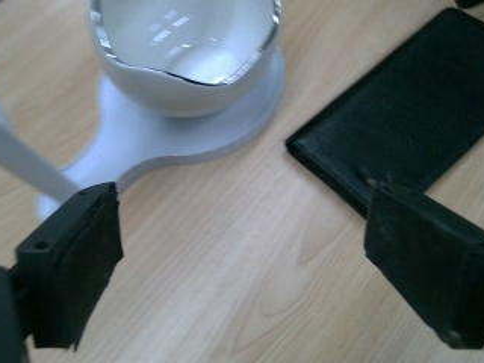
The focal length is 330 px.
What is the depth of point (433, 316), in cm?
7.3
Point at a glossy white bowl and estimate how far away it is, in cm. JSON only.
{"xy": [186, 49], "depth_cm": 29.8}
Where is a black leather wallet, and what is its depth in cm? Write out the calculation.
Position in the image: (392, 132)
Edge pixels: (379, 64), (457, 158)
Span in the image = sqrt((457 - 379)**2 + (158 - 64)**2) = 122 px
Real span ~ 9.5 cm
Depth = focal length * real span / span in the image = 330 * 9.5 / 122 = 25.7 cm
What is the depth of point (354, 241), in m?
0.224
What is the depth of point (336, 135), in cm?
24.6
